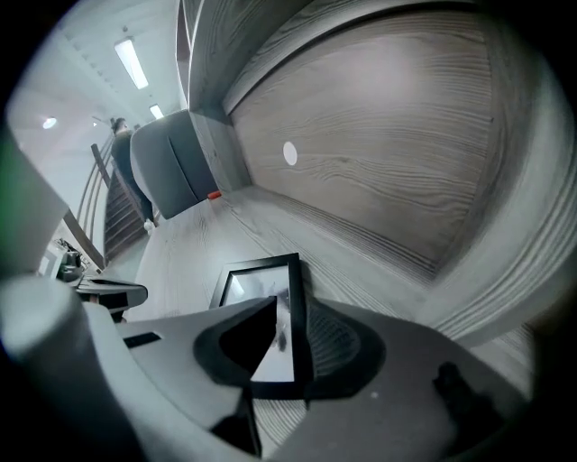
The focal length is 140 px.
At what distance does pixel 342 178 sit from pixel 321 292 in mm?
167

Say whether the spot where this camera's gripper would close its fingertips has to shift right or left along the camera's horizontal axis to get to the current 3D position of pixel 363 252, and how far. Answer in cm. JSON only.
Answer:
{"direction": "right", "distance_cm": 10.6}

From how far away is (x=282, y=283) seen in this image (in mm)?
151

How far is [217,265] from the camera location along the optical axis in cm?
20.5

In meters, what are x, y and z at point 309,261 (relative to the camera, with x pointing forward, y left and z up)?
(0.180, -0.025, -0.041)

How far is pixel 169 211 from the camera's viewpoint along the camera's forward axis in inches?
20.11

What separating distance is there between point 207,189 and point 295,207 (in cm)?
53.7

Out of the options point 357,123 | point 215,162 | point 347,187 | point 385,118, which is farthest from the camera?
point 215,162

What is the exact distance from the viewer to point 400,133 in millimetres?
100

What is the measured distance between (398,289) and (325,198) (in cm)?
18.9

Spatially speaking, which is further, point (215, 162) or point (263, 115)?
point (215, 162)

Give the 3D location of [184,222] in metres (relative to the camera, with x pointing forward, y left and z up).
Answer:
(0.386, 0.359, 0.029)

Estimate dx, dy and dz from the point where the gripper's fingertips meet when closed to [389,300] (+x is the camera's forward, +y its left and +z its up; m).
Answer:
(0.009, -0.111, -0.021)

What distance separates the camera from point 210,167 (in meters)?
0.426

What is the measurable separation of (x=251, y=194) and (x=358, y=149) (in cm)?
35.8

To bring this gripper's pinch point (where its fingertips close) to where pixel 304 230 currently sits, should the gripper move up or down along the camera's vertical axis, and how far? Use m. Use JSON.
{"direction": "up", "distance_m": 0.054}

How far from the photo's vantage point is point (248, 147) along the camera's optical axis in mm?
396

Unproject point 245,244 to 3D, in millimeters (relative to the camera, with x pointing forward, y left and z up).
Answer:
(234, 81, -25)

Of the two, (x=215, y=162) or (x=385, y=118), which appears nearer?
(x=385, y=118)

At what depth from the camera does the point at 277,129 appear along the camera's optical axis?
0.248 meters

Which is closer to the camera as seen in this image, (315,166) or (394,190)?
(394,190)

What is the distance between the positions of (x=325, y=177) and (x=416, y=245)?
0.175m

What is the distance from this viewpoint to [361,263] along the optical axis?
15.9 cm

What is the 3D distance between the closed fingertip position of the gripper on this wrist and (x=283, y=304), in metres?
0.034

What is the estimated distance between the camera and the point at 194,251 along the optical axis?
0.821ft

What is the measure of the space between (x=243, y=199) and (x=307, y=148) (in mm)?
267

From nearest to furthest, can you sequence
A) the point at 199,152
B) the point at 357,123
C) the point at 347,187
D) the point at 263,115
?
the point at 357,123, the point at 347,187, the point at 263,115, the point at 199,152
